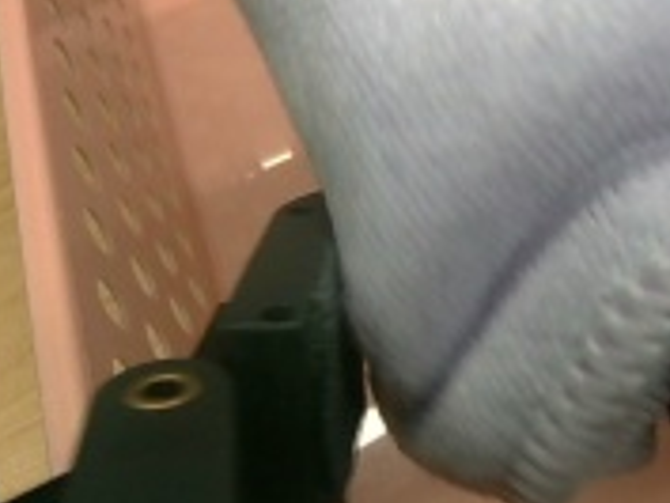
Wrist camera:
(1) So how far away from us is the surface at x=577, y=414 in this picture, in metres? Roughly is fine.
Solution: 0.08 metres
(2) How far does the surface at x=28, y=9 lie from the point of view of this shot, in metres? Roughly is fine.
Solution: 0.17 metres
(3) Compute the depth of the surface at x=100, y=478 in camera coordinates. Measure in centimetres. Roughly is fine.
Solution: 6 centimetres
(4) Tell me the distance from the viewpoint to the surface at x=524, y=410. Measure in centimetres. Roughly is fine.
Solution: 9 centimetres
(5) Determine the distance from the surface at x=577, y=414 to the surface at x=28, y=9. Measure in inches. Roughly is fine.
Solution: 5 inches
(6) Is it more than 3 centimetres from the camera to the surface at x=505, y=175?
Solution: Yes
